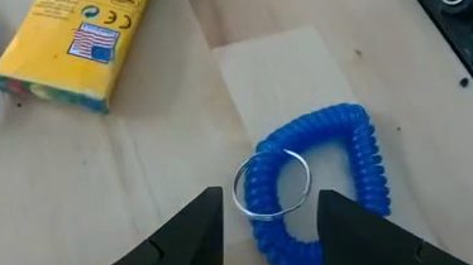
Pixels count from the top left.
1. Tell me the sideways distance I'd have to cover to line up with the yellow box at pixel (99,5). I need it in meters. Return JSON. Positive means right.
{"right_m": -0.056}
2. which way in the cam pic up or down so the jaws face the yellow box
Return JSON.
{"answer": "up"}
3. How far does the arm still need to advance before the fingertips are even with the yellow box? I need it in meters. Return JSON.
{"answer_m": 0.049}
